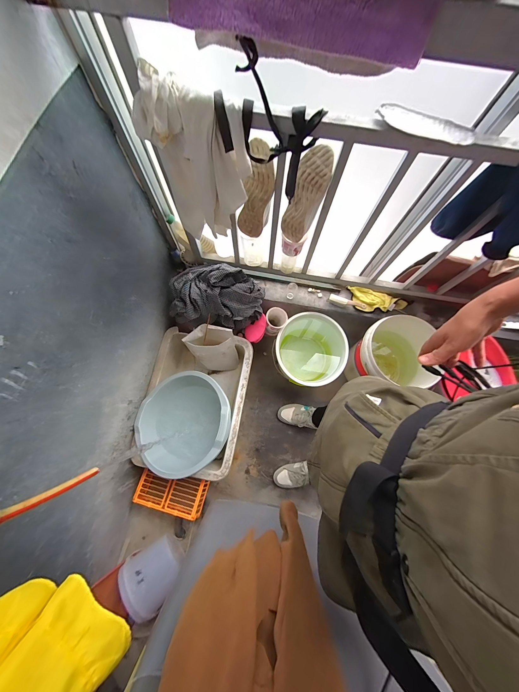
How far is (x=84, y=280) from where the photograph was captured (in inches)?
23.40

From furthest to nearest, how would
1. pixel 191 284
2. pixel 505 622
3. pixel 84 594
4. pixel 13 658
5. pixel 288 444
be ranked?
pixel 288 444 → pixel 191 284 → pixel 84 594 → pixel 13 658 → pixel 505 622

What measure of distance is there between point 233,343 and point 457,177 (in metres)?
0.815

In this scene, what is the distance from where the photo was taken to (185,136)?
49.9 cm

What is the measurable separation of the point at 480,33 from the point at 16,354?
876mm

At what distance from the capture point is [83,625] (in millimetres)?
475

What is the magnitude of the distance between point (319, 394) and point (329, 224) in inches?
30.33

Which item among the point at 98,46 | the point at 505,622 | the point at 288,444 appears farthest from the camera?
the point at 288,444

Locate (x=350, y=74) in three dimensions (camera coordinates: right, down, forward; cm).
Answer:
(15.5, -46.1, 42.1)

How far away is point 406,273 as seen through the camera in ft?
3.084

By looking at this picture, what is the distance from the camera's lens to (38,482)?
564mm

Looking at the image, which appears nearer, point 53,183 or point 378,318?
point 53,183

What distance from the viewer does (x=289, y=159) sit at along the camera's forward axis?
529mm

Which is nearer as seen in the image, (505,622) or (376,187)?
(505,622)

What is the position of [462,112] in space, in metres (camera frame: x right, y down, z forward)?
(0.363, -0.419, 0.444)

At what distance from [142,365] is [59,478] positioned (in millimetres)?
427

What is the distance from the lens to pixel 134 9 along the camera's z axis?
356 mm

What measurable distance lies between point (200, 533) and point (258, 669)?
0.556 meters

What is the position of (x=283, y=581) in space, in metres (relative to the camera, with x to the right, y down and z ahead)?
(0.040, 0.392, 0.414)

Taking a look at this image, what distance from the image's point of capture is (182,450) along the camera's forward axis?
0.981 meters

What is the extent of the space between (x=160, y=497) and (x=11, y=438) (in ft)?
2.283

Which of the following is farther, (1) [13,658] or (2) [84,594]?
(2) [84,594]

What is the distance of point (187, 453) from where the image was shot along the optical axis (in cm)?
98.1
